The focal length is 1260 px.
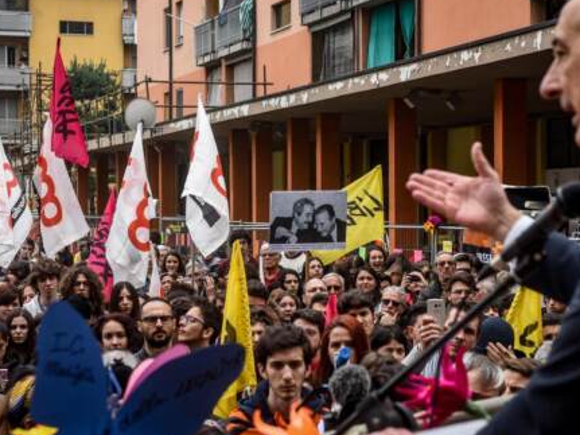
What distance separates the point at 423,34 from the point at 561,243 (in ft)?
72.3

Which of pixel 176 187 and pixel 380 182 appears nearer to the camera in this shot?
pixel 380 182

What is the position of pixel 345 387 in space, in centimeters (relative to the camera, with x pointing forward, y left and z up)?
(432, -19, -58)

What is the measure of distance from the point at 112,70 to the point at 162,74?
84.0 ft

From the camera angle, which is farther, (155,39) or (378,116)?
(155,39)

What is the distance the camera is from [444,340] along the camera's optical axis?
2.56m

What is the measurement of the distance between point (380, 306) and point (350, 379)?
741 cm

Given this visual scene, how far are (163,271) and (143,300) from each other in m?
5.24

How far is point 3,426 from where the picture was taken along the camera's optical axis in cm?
590

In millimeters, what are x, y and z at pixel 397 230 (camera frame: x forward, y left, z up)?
(21061, -1796, -224)

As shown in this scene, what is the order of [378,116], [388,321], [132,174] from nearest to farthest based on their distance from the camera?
[388,321], [132,174], [378,116]

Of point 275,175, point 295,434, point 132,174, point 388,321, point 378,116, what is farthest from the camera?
point 275,175

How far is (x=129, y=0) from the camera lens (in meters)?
70.2

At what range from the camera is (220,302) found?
470 inches

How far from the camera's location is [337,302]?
1050cm

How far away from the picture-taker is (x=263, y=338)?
6.74 m

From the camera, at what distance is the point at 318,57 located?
30624mm

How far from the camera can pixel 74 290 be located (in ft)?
37.9

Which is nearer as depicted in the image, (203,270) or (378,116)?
(203,270)

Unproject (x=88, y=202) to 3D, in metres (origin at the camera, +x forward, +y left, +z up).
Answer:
(45.17, 7.16, 0.52)

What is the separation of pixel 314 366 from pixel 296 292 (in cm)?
603

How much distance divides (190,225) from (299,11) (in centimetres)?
1821

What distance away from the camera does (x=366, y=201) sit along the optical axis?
1582 cm
